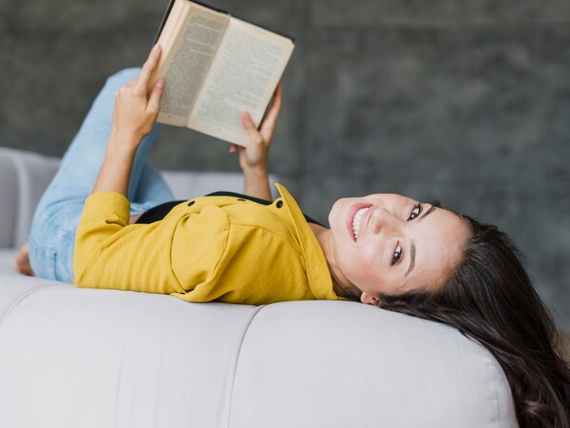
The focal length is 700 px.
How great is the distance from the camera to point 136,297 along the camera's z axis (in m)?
1.02

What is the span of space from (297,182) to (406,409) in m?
2.45

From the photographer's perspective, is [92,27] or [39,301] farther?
[92,27]

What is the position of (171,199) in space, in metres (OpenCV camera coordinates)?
(-0.34, -0.04, 2.07)

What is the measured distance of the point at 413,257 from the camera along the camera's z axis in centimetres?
119

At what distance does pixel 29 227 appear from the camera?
2.47 m

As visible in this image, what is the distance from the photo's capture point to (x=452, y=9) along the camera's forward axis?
10.3 ft

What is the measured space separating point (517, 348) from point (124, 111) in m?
0.92

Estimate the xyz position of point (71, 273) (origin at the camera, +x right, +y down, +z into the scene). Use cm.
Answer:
(-48, 13, 158)

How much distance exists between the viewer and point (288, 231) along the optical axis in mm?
1210

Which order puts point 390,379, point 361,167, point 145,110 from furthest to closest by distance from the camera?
point 361,167, point 145,110, point 390,379

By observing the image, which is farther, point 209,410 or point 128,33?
point 128,33

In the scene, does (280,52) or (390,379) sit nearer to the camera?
(390,379)

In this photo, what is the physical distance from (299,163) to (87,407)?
2.41 meters

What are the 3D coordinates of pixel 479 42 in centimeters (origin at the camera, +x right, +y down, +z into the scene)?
(87, -76, 312)

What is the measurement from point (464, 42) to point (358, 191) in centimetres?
81

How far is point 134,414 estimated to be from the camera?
90cm

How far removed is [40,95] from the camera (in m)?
3.52

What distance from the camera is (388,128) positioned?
3.19 metres

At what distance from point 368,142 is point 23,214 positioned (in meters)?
1.54

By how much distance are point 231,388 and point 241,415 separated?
0.12ft

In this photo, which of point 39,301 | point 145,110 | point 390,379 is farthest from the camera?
point 145,110

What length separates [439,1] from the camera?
3.14 m
